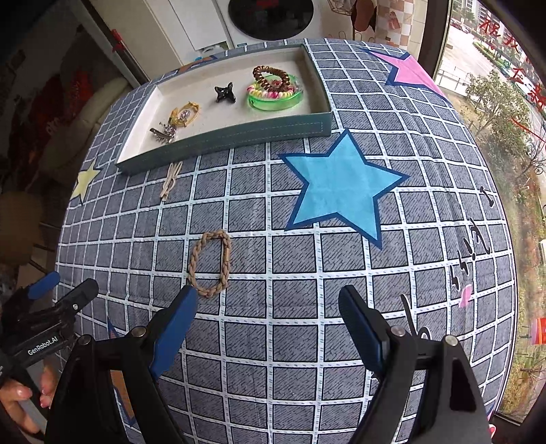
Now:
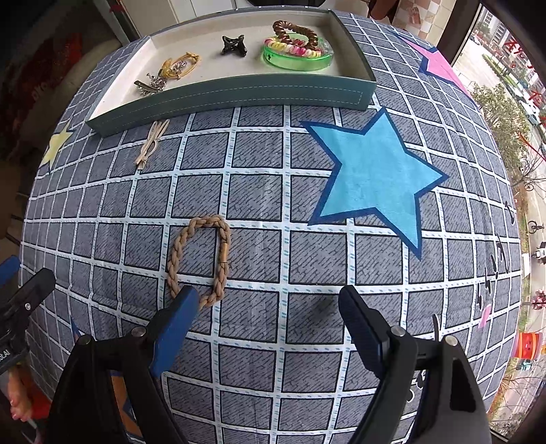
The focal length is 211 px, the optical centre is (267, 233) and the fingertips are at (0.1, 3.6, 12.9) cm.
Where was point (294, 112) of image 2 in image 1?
[273, 147]
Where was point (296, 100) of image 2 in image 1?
[273, 137]
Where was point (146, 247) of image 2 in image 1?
[172, 256]
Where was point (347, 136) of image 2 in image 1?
[314, 160]
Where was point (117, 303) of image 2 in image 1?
[149, 299]
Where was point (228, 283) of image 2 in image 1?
[230, 276]
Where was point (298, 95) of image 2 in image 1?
[274, 134]
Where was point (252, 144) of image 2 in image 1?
[243, 177]
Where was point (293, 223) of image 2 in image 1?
[274, 231]
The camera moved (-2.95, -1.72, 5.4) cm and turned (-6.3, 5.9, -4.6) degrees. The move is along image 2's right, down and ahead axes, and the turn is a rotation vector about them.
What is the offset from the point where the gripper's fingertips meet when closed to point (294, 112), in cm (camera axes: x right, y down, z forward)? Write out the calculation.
In image 1: (273, 147)
Lens distortion: significant, but it mostly cancels in the depth
Without the rotation = (273, 147) rotated by (6.3, -5.9, 4.6) degrees = (259, 118)
Shift in x = 259 − 294 = -35 px
Pixels from centre = 259 − 267 = -8 px
Depth = (focal length × move right − pixels from centre × move ahead) ÷ shift = (211 × (-2.95) − (-8) × 5.4) ÷ (-35) = (-622.45 − (-43.2)) ÷ (-35) = -579.25 ÷ (-35) = 16.6 cm
Right of the camera ≈ 2.4 cm
Down from the camera ≈ -10.9 cm
From the fingertips = (right, down, depth) − fingertips = (2.4, -10.9, 16.6) − (0.1, 3.6, 12.9) = (2.3, -14.5, 3.7) cm
Would closing now pinch that exact spot? no
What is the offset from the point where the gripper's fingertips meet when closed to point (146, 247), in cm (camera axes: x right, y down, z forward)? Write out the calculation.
In image 1: (172, 256)
Lens distortion: significant, but it mostly cancels in the depth
Without the rotation = (172, 256) rotated by (6.3, -5.9, 4.6) degrees = (144, 224)
Shift in y = 224 − 247 = -23 px
Pixels from centre = 224 − 233 = -9 px
Depth = (focal length × move down − pixels from centre × move ahead) ÷ shift = (211 × (-1.72) − (-9) × 5.4) ÷ (-23) = (-362.92 − (-48.6)) ÷ (-23) = -314.32 ÷ (-23) = 13.7 cm
Right of the camera ≈ -9.0 cm
Down from the camera ≈ 1.0 cm
From the fingertips = (right, down, depth) − fingertips = (-9.0, 1.0, 13.7) − (0.1, 3.6, 12.9) = (-9.1, -2.6, 0.8) cm
Would closing now pinch that exact spot? no
